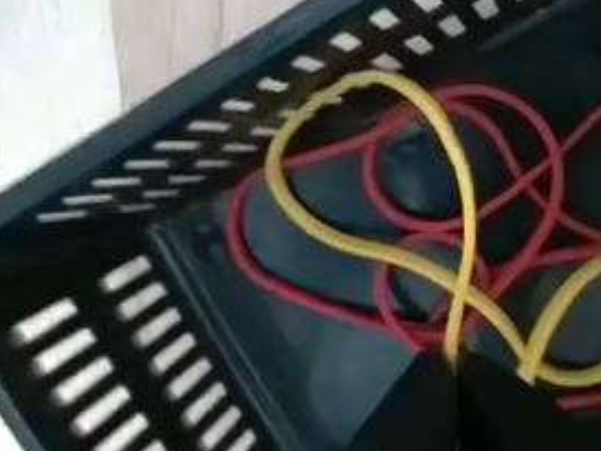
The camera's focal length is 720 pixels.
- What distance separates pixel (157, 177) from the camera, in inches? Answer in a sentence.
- Pixel (157, 177) lies at roughly 5.3 in from the camera.
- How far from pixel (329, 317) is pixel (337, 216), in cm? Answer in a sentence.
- Measured in 3D, the distance from pixel (337, 216) to pixel (329, 317) is 2.4 cm.
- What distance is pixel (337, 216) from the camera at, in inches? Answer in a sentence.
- Looking through the camera, pixel (337, 216) is about 6.3 in away.
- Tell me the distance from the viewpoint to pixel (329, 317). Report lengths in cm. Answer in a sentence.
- Pixel (329, 317) sits 16.5 cm from the camera.
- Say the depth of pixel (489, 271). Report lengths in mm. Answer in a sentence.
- Pixel (489, 271) is at a depth of 149 mm.
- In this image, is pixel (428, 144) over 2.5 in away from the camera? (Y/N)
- Y
